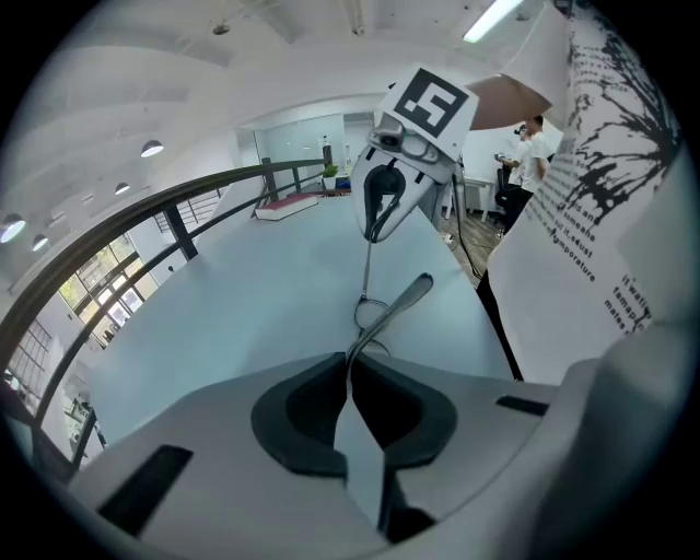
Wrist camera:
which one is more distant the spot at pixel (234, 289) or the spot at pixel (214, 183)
That's the spot at pixel (214, 183).

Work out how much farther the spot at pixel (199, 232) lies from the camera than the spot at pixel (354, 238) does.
The spot at pixel (199, 232) sits 197 millimeters further back.

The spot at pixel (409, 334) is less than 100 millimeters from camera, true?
no

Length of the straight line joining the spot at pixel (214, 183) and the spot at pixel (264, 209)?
Somewhere around 377 millimeters.

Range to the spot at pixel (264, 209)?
656 millimeters from the camera.

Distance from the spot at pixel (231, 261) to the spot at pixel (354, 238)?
~356 millimeters

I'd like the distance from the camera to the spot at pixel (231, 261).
Around 409 millimeters.

